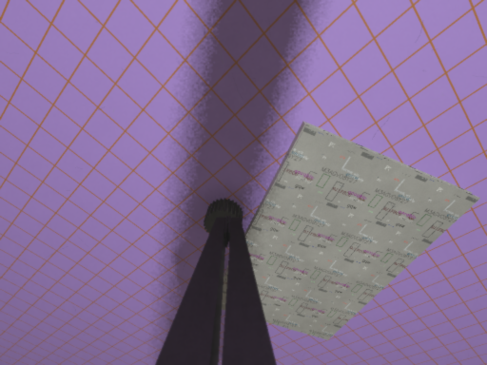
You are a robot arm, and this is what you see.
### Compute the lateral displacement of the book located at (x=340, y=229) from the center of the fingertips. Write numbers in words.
Ten centimetres to the right

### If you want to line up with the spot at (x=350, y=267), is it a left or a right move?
Right

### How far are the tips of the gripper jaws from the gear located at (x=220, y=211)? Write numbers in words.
Four centimetres

